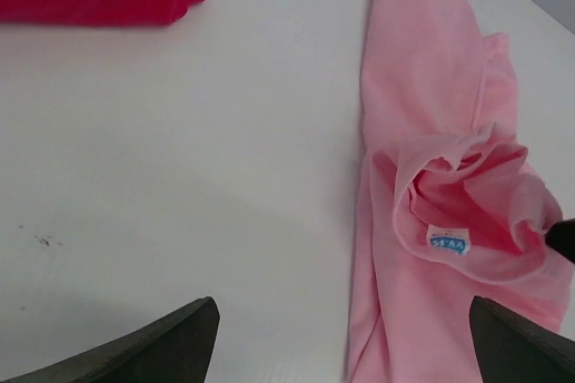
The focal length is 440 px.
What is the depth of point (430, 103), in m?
0.340
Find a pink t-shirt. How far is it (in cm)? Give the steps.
Position in the image: (434, 284)
Edges: (359, 190), (556, 200)
Span in pixels = √((556 - 359)² + (200 - 190)²) = 197 px
Actual span ≈ 12.6 cm
Depth = focal length · actual span / span in pixels = 440 · 12.6 / 197 = 28.1 cm
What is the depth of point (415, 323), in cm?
26.3
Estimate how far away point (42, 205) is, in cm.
21.6
